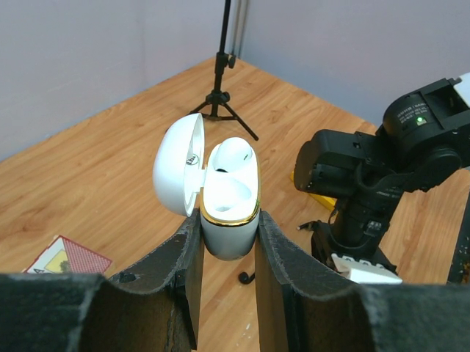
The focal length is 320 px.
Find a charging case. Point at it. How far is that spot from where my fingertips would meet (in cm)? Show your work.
Where the fingertips would meet: pixel (231, 216), depth ~ 14.9 cm
Charging case: pixel (227, 182), depth ~ 12.0 cm
Forward = object depth - fingertip depth = 12.0 - 14.9 = -2.9 cm
Right of the fingertips ~ -0.1 cm
Down from the fingertips ~ -1.6 cm
Distance = sqrt(forward**2 + right**2 + down**2) = sqrt((-2.9)**2 + (-0.1)**2 + (-1.6)**2) = 3.3 cm
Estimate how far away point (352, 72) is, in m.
0.791
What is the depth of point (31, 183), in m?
0.520
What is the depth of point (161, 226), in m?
0.500
